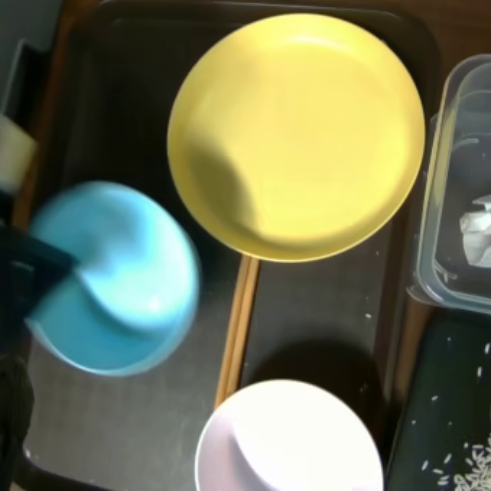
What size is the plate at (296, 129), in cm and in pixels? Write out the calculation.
True size ~ 18.9 cm
Edge pixels: (168, 137), (423, 137)
Apparent size = 423 - 168 = 255 px
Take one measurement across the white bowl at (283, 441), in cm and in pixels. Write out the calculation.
True size ~ 10.8 cm
Edge pixels: (201, 435), (368, 435)
Apparent size = 368 - 201 = 167 px
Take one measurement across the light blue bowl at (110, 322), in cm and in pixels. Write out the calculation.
True size ~ 13.0 cm
Edge pixels: (111, 375), (117, 185)
Apparent size = sqrt((117 - 111)**2 + (375 - 185)**2) = 190 px
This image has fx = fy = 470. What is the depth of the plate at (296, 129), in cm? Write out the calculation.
Distance = focal length * true size / apparent size = 470 * 18.9 / 255 = 34.8 cm
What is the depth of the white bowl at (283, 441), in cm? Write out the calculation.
Distance = focal length * true size / apparent size = 470 * 10.8 / 167 = 30.4 cm
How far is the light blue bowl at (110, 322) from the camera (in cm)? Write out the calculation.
Distance = focal length * true size / apparent size = 470 * 13.0 / 190 = 32.2 cm
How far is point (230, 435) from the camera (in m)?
0.330
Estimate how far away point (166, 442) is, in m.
0.356
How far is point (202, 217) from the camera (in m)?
0.352
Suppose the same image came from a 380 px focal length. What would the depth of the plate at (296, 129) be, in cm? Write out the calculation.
Distance = focal length * true size / apparent size = 380 * 18.9 / 255 = 28.2 cm
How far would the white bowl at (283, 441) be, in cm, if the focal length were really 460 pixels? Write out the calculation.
Distance = focal length * true size / apparent size = 460 * 10.8 / 167 = 29.7 cm
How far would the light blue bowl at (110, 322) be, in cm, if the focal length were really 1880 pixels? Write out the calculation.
Distance = focal length * true size / apparent size = 1880 * 13.0 / 190 = 128.6 cm
